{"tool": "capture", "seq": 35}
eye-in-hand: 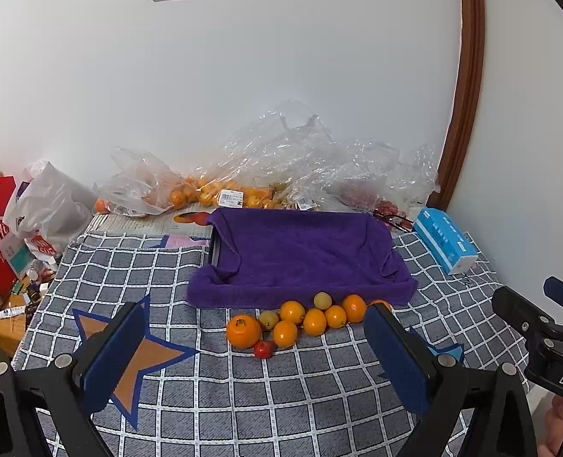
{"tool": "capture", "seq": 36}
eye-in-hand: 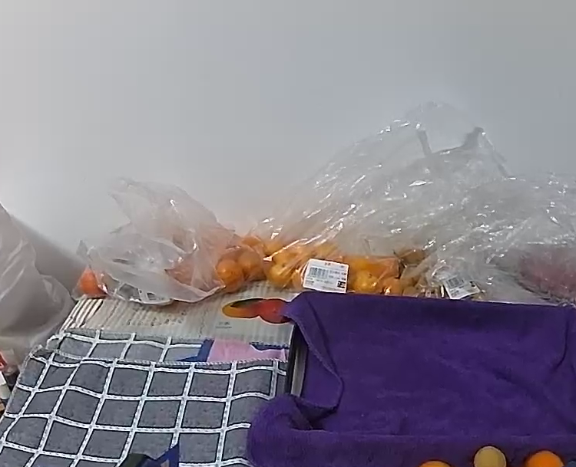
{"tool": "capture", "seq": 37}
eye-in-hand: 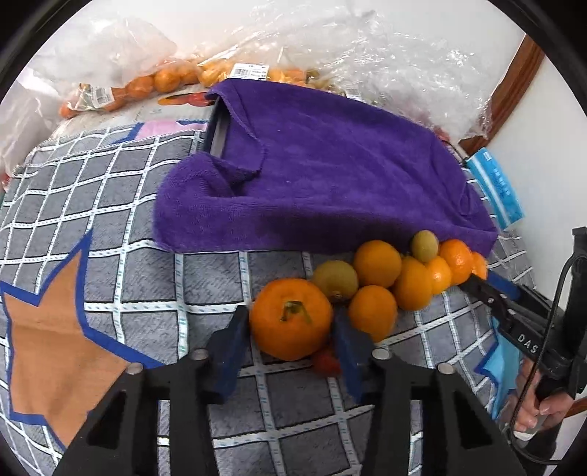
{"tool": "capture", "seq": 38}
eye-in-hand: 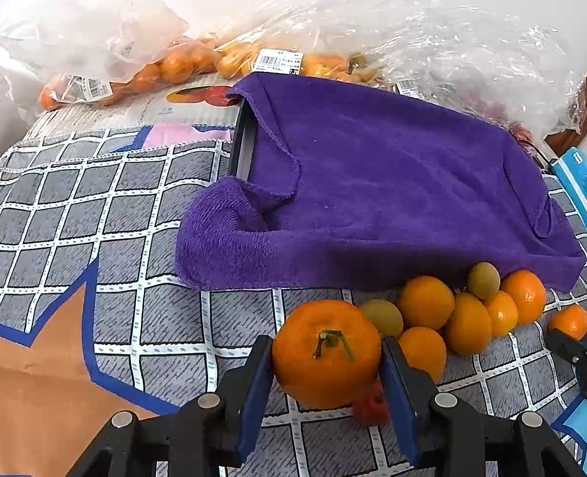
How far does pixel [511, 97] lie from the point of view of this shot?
277 millimetres
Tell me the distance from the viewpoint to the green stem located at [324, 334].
92 millimetres
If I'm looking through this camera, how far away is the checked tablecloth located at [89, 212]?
185 millimetres
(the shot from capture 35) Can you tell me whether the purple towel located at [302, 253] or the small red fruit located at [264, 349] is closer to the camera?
the small red fruit
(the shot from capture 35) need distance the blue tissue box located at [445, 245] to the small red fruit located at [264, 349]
413 millimetres
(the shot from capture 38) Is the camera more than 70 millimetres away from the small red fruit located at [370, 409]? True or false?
true
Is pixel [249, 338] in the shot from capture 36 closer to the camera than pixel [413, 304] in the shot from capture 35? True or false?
false
